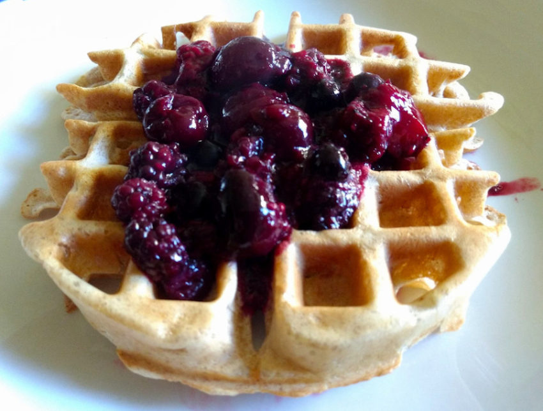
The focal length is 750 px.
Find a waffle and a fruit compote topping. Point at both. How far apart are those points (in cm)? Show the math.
Waffle: at (315, 272), depth: about 23.6 cm
Fruit compote topping: at (252, 159), depth: about 22.5 cm
Offset across the image: about 4.0 cm
Depth offset = 23.6 - 22.5 = 1.1 cm
Distance = sqrt(offset across the image^2 + depth offset^2) = sqrt(4.0^2 + 1.1^2) = 4.1 cm
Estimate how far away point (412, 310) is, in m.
0.218
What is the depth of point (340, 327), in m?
0.212
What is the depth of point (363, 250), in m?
0.226
